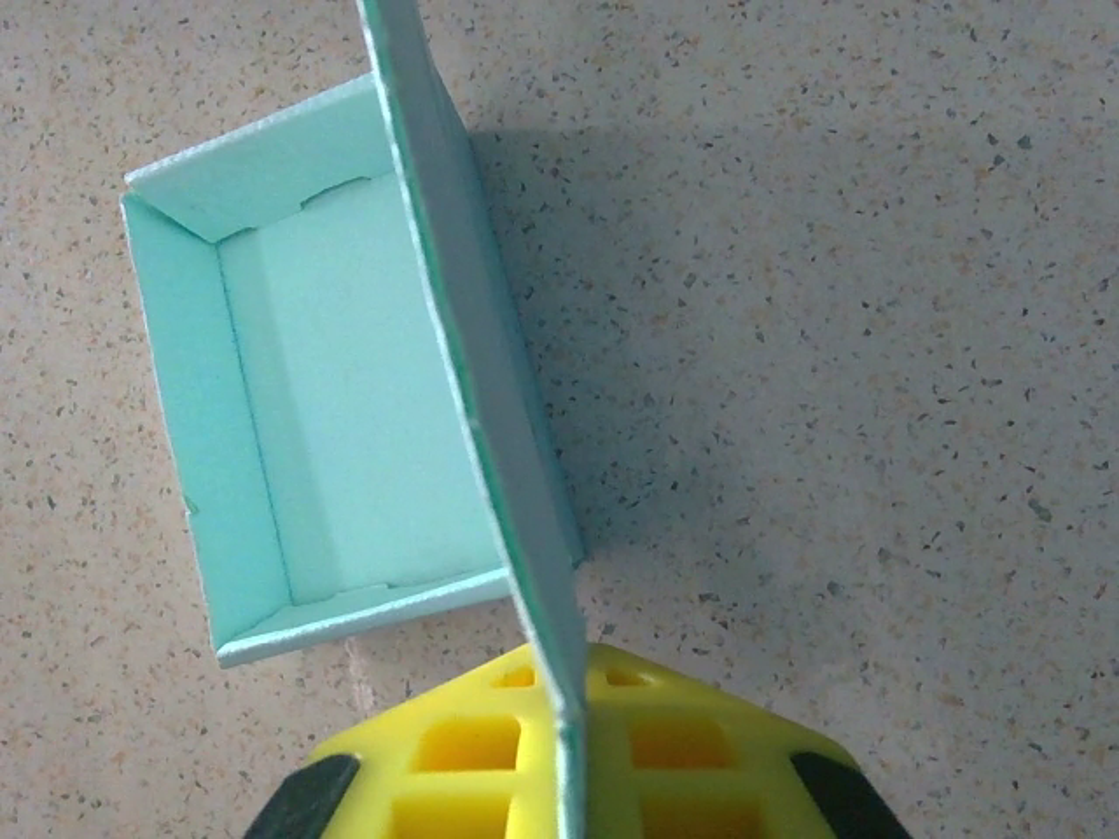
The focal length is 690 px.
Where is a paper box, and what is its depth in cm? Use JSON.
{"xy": [371, 472], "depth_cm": 22.8}
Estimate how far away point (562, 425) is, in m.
0.220
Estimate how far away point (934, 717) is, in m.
0.192
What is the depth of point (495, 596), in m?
0.184
